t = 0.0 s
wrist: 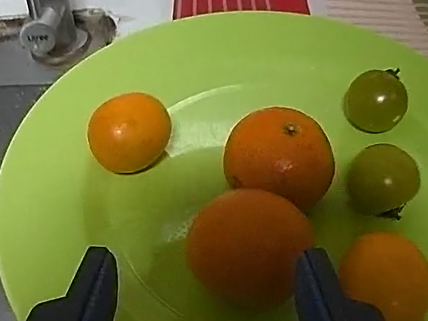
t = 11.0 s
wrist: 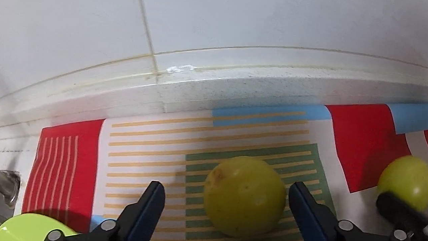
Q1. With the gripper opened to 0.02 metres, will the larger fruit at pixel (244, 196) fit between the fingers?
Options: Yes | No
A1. No

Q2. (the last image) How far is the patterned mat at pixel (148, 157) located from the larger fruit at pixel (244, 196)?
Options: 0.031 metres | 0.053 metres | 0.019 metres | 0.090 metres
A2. 0.090 metres

